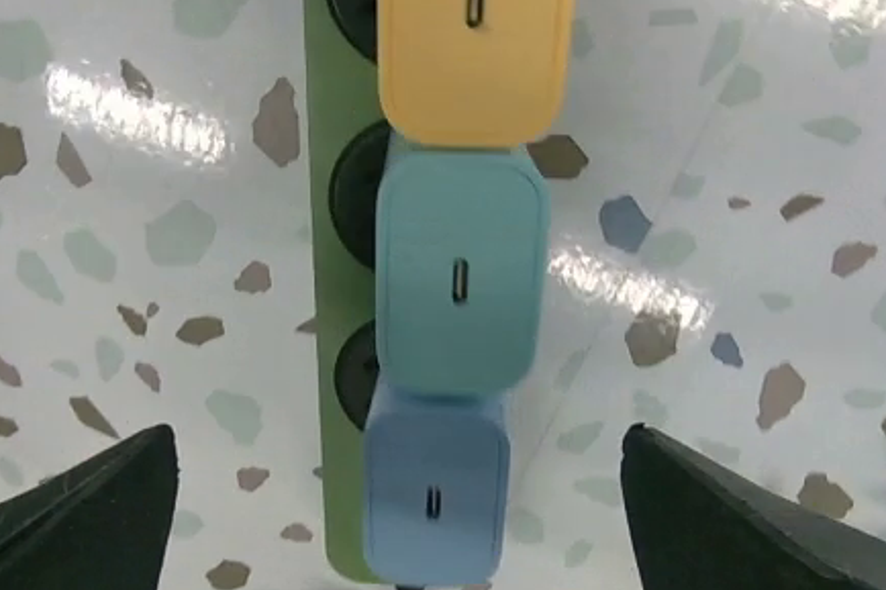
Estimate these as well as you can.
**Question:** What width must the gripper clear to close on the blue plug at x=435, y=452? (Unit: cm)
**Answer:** Approx. 2.7 cm.

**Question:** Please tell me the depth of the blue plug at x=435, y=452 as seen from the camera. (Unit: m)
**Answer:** Approx. 0.147 m.

